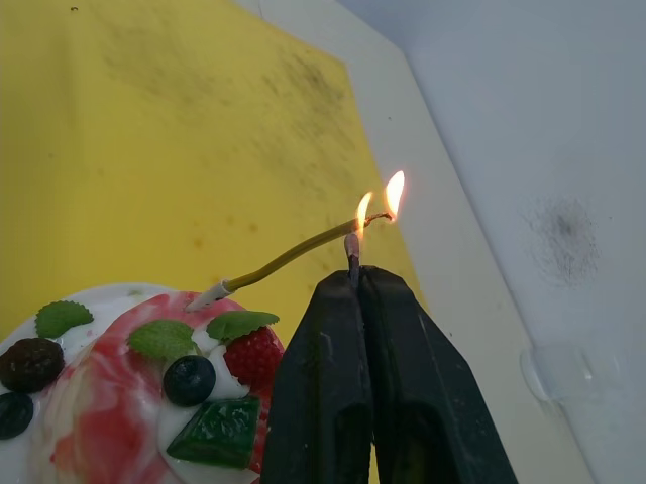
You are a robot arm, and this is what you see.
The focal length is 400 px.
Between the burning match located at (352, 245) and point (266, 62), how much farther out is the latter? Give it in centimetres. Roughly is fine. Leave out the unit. 28
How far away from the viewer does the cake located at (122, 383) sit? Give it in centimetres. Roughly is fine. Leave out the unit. 12
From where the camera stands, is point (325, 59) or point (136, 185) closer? point (136, 185)
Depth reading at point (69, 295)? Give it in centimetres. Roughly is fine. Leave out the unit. 17
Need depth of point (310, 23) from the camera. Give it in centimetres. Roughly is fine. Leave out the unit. 50
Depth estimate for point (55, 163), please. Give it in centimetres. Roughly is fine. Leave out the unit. 20
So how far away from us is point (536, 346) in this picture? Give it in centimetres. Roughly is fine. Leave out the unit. 52
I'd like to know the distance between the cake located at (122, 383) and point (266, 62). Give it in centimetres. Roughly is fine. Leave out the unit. 34
